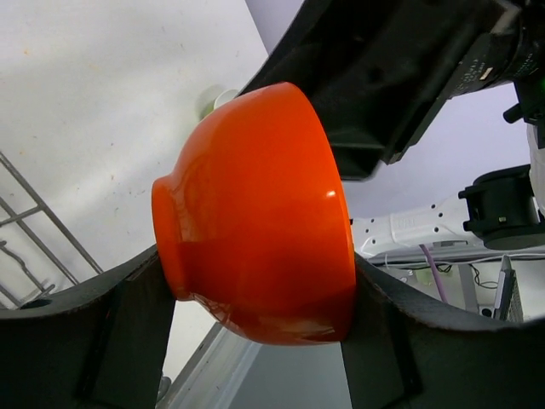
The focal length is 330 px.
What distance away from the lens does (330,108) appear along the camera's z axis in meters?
0.148

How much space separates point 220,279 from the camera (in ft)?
0.347

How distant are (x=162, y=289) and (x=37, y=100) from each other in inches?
13.19

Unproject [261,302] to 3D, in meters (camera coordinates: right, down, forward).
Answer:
(-0.003, 0.030, 0.104)

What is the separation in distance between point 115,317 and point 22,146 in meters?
0.328

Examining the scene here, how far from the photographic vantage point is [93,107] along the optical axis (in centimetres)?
39.0

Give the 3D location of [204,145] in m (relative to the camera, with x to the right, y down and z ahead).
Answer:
(-0.022, -0.021, 0.111)

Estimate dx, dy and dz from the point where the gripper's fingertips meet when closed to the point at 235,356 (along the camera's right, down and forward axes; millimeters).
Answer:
(-48, 210, 356)

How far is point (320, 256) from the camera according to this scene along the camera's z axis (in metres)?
0.097

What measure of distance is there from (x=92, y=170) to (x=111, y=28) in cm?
19.8

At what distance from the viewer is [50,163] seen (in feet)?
1.122

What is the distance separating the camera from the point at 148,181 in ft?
1.429

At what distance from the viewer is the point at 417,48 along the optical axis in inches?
5.07

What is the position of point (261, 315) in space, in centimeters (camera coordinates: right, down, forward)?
(-0.3, 3.5, 10.7)

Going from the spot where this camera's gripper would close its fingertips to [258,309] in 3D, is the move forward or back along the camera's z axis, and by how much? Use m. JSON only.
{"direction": "back", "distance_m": 0.043}

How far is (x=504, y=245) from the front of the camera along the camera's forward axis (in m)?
0.415

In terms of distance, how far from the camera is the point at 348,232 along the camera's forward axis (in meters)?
0.097

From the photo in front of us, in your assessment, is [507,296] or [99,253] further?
[507,296]

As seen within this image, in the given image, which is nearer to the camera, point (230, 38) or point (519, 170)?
point (519, 170)

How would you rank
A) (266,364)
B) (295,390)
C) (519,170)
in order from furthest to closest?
(295,390) > (266,364) > (519,170)

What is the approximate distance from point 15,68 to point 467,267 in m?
0.979

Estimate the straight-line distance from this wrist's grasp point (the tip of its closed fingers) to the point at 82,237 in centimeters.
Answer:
28.6

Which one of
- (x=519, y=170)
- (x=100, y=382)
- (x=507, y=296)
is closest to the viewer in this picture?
(x=100, y=382)

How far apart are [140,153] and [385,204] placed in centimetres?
65.0

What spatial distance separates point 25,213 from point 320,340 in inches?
12.82

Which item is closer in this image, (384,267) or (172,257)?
(172,257)

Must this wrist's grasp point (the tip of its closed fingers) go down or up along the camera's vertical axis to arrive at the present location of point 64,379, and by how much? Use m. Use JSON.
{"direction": "down", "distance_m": 0.017}
